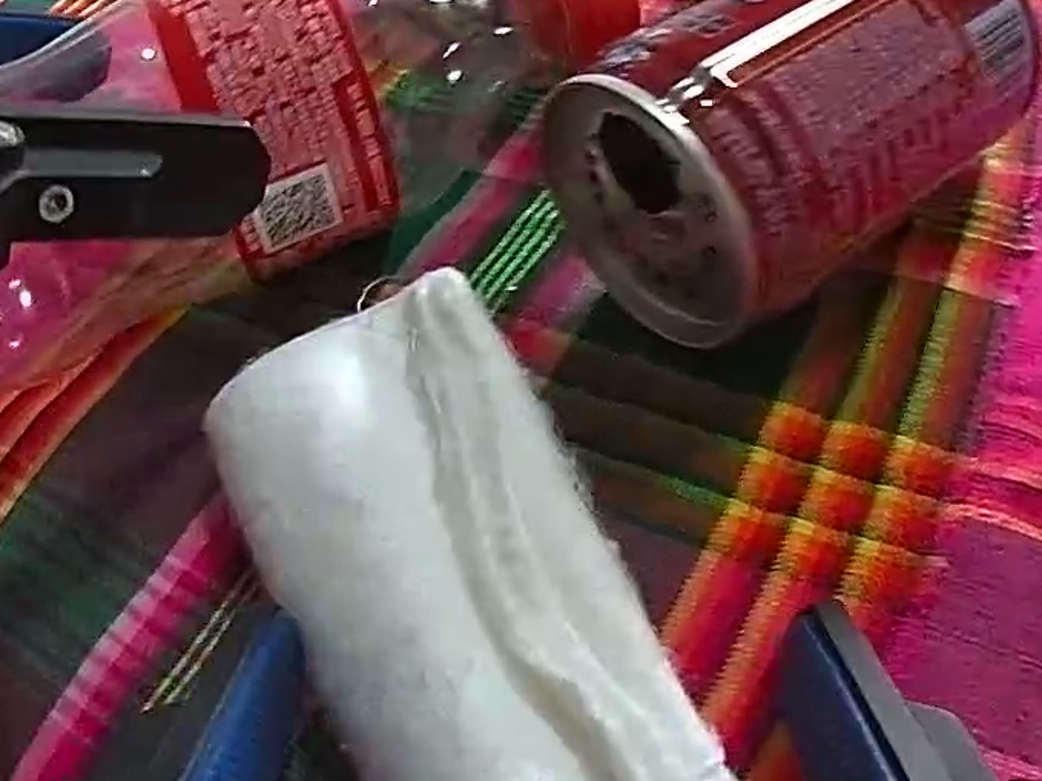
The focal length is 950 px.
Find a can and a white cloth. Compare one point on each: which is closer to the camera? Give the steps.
Can: at (737, 148), depth ≈ 12.3 cm
White cloth: at (524, 737), depth ≈ 10.2 cm
Comparison: 10.2 < 12.3
Closer to the camera: white cloth
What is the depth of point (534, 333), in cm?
16.3
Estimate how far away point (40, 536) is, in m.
0.151
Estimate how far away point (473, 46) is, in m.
0.163
